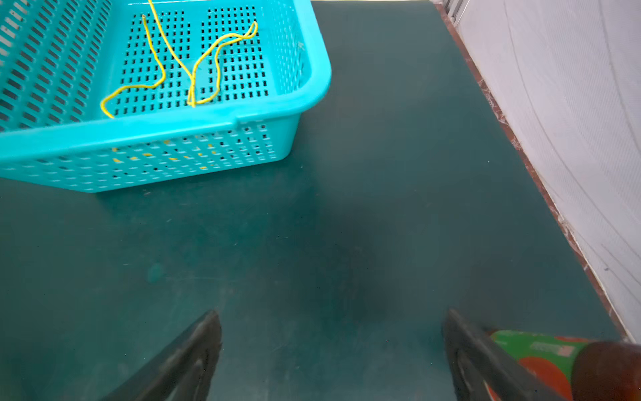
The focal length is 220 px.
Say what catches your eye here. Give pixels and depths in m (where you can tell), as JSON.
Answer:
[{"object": "yellow cables", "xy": [197, 70]}, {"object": "teal basket", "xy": [139, 128], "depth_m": 0.118}]

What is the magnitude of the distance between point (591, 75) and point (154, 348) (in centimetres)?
47.1

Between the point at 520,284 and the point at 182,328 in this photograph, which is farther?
the point at 520,284

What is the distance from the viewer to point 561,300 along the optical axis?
196 mm

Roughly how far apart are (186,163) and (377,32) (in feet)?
1.038

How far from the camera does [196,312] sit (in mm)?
175

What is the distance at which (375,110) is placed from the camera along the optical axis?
0.898ft

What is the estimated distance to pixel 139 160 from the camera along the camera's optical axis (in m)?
0.165

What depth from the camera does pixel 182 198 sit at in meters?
0.211

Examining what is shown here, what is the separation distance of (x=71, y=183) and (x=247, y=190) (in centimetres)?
13.0

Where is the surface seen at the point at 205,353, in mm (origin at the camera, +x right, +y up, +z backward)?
(-50, -59, -89)

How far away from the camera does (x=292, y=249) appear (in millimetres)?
200

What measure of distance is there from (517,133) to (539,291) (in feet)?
0.734

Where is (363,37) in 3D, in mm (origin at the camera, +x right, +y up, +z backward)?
(47, 215, -331)

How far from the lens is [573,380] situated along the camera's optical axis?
103mm

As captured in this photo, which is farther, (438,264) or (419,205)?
(419,205)

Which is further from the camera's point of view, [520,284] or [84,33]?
[84,33]

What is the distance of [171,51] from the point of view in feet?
0.900
